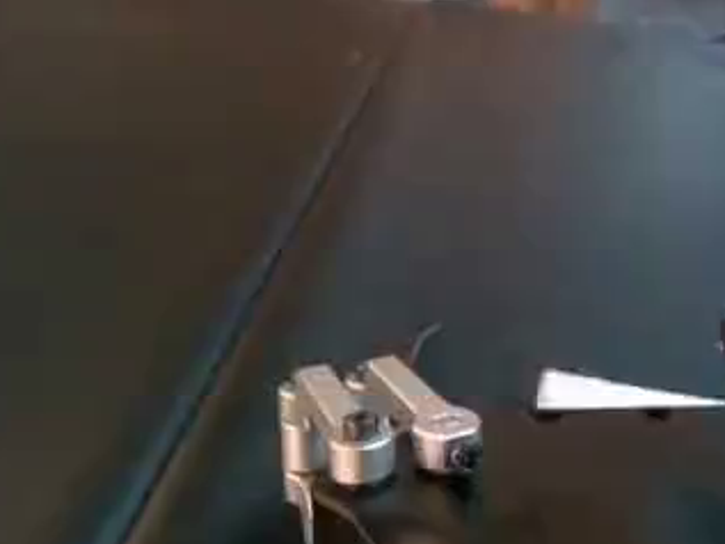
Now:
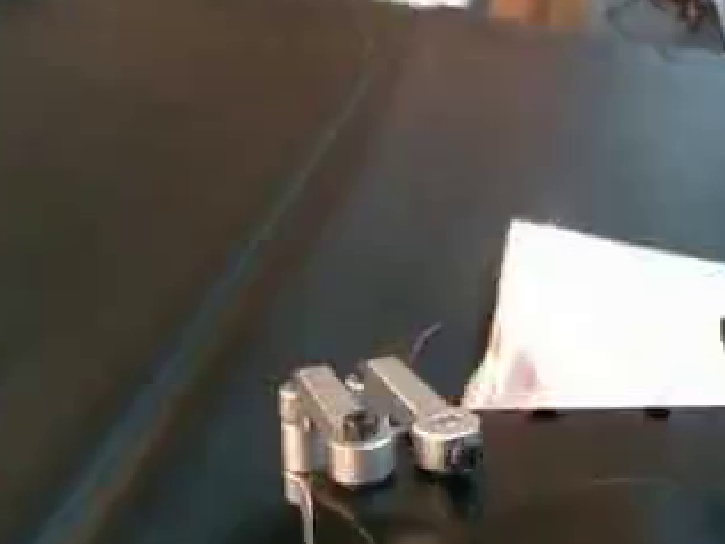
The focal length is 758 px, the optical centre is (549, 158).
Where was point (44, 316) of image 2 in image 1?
out of view
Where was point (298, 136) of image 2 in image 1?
[269, 193]
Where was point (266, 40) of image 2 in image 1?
[235, 52]
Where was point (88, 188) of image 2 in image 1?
[1, 290]
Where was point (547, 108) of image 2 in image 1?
[567, 137]
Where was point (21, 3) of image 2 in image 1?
out of view
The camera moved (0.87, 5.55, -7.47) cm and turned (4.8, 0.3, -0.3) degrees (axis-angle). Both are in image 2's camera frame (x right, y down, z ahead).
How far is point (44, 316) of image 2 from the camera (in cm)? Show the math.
Match in image 1: out of view, so can't triangulate
Estimated depth ≈ 26.7 cm
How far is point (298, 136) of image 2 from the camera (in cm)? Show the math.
Match in image 1: (269, 193)
Lens distortion: small
Without the rotation = (269, 193) rotated by (-4.8, -0.3, 0.3) degrees = (262, 256)
Parallax in y = 256 − 136 = 120 px
Pixels from centre = 256 − 158 = 98 px
Depth = (focal length × move down − pixels from centre × move ahead) ÷ parallax = (758 × 5.55 − 98 × (-7.47)) ÷ 120 = (4206.9 − (-732.06)) ÷ 120 = 4938.96 ÷ 120 = 41.2 cm
